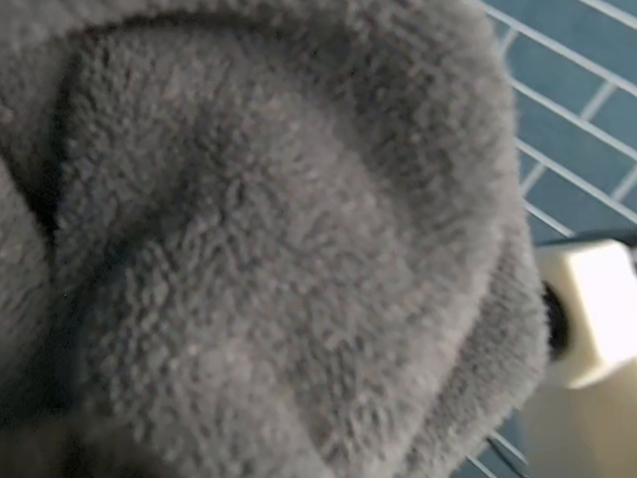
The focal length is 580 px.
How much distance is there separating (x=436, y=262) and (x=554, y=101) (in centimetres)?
57.0

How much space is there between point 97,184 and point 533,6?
59.3 cm

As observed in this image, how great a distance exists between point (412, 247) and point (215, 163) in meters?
0.025

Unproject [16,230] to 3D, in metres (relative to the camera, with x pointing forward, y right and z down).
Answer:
(0.057, -0.032, -0.001)

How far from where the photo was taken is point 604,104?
575 millimetres

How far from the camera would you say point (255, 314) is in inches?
2.30

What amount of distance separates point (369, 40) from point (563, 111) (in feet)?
1.894

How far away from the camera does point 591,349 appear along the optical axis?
0.131m

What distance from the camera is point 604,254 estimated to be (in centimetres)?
13.5

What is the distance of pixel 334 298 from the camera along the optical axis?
6.3cm

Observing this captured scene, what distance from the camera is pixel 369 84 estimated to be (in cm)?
6.2

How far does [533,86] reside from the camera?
59.2 centimetres

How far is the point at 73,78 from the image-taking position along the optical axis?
0.054 meters

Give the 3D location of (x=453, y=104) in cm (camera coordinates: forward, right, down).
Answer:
(6.3, 1.3, -1.3)

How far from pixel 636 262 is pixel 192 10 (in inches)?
4.80

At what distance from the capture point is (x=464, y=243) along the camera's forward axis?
7.0 centimetres

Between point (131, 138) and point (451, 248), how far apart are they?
3.7cm

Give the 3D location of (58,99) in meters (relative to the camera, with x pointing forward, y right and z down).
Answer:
(0.055, -0.027, -0.013)
